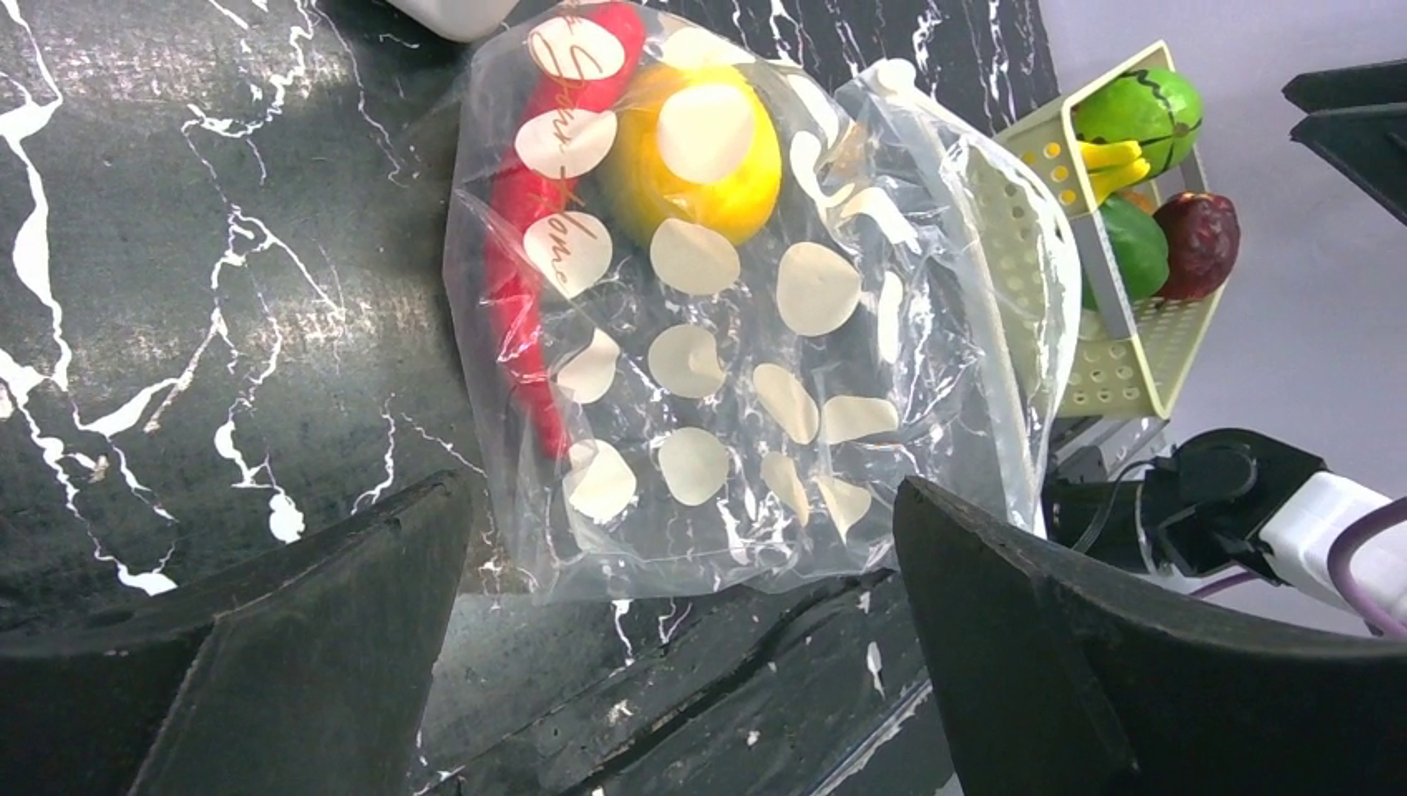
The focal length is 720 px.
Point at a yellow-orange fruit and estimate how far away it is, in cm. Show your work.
Location: (699, 158)
Edge pixels: (607, 156), (778, 150)
Span in the image = sqrt((778 - 607)**2 + (156 - 150)**2) = 171 px
True span ~ 5.1 cm
Distance from the camera = focal length * true span / span in the image = 720 * 5.1 / 171 = 21.5 cm
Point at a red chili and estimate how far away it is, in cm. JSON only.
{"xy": [523, 249], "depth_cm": 21.3}
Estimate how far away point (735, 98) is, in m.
0.204
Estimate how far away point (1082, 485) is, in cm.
49.1
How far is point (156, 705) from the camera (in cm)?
6.2
